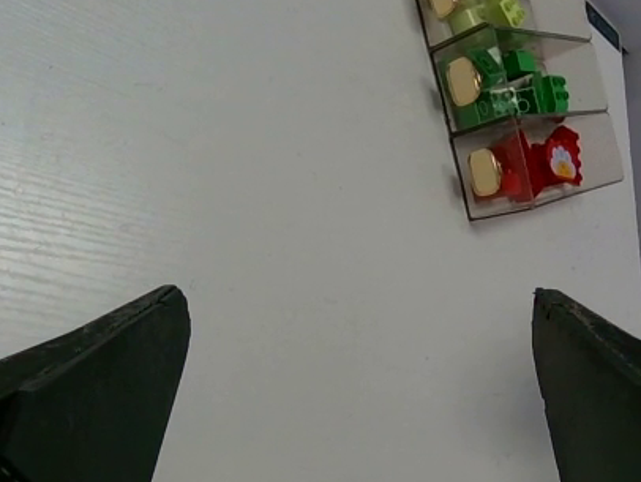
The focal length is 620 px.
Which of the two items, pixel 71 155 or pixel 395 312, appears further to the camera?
pixel 395 312

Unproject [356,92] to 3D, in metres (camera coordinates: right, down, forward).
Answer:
(0.028, -0.114, 0.476)

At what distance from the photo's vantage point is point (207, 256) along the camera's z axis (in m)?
0.369

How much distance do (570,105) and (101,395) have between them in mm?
681

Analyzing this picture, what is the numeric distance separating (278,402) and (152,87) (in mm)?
201

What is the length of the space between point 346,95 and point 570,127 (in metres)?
0.340

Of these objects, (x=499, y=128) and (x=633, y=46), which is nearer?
(x=499, y=128)

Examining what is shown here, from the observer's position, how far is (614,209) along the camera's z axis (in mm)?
761

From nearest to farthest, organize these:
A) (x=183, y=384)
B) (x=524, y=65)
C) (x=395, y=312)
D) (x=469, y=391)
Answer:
(x=183, y=384)
(x=395, y=312)
(x=469, y=391)
(x=524, y=65)

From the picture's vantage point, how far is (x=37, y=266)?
30.9 cm

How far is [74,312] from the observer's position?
0.317 m

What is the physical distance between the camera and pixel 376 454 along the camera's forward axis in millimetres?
430

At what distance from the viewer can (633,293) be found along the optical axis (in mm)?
758

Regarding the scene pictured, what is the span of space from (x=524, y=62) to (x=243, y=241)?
0.366 m

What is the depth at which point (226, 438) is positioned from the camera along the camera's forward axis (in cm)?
35.9

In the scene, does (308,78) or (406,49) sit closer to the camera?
(308,78)

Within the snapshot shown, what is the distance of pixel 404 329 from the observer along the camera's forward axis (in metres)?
0.469

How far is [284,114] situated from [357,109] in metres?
0.073

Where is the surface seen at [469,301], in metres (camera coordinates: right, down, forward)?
(0.130, 0.052, 0.528)

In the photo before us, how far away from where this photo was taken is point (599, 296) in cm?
69.0

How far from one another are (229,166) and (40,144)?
10.9 centimetres

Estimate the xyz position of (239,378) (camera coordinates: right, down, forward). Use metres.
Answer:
(-0.047, 0.080, 0.370)

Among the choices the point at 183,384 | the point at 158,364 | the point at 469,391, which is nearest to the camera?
the point at 158,364
